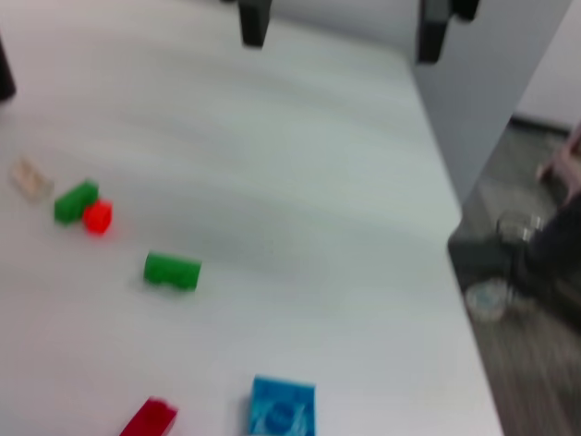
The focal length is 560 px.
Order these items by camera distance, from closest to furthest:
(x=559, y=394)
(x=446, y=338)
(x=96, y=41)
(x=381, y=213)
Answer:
(x=446, y=338), (x=381, y=213), (x=96, y=41), (x=559, y=394)

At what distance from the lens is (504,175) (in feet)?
7.18

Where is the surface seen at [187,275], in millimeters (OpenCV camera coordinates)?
(-59, 33, 321)

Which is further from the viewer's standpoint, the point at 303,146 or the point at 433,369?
the point at 303,146

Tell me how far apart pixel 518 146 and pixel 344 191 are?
2.20 metres

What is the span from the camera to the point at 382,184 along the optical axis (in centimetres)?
47.1

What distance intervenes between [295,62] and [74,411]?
1.536 feet

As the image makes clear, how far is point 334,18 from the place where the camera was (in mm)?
765

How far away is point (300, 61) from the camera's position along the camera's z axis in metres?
0.63

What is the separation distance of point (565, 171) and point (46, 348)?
2201 mm

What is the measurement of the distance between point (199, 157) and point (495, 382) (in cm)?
116.8

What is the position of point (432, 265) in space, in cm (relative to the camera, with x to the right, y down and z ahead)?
(10.0, 3.4, 40.0)

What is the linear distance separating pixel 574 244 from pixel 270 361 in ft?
4.35

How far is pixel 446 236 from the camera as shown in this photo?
0.43 m

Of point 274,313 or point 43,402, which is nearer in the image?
point 43,402

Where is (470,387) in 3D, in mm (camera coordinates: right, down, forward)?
(101, 96, 320)

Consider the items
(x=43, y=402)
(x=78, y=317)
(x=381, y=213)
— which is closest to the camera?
(x=43, y=402)

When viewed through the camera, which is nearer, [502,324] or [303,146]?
[303,146]

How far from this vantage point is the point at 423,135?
0.56 meters

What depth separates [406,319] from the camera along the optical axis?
35.1 centimetres

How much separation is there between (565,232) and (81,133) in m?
1.31

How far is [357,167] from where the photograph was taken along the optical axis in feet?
1.58

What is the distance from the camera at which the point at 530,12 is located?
0.76 m
